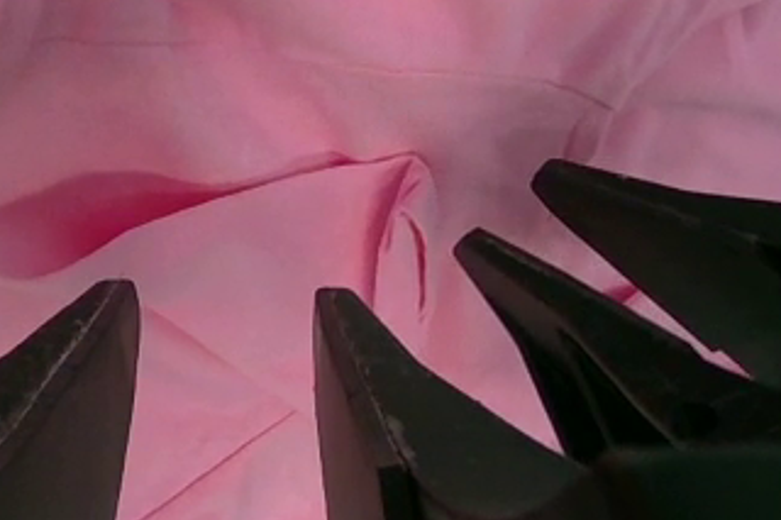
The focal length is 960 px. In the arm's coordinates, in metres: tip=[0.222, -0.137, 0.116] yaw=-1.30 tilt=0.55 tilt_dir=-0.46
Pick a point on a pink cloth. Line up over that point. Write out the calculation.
Pink cloth: at (35, 25)
Where the gripper would land: (96, 106)
Offset right in the picture ≈ -0.013 m
Offset up in the picture ≈ 0.022 m
Picture right, in the arm's axes = (cos(yaw), sin(yaw)) = (cos(-1.30), sin(-1.30)) = (0.267, -0.964)
Picture up, in the arm's axes = (-sin(yaw), cos(yaw)) = (0.964, 0.267)
Move = offset right × picture right + offset up × picture up = -0.013 × (0.267, -0.964) + 0.022 × (0.964, 0.267) = (0.018, 0.018) m
Goal = tip + move = (0.222, -0.137) + (0.018, 0.018) = (0.240, -0.119) m
Length of the move = √(0.018² + 0.018²) = 0.025 m
Lined up to begin with (within 0.02 m)? 0.025 ≥ 0.02, so no
